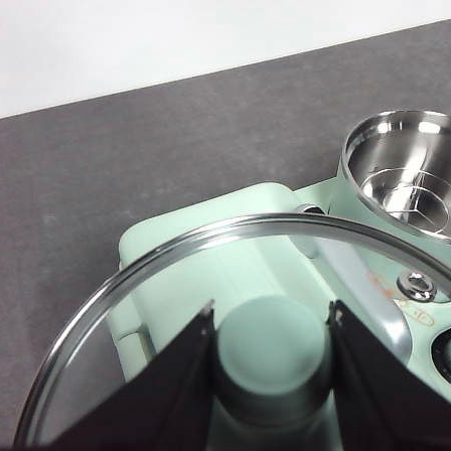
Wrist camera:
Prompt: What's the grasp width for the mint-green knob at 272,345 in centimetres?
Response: 2.6 centimeters or so.

